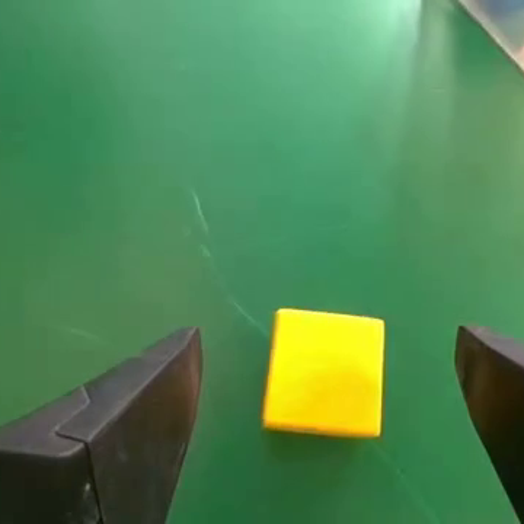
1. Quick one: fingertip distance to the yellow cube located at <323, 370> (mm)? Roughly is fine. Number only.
20
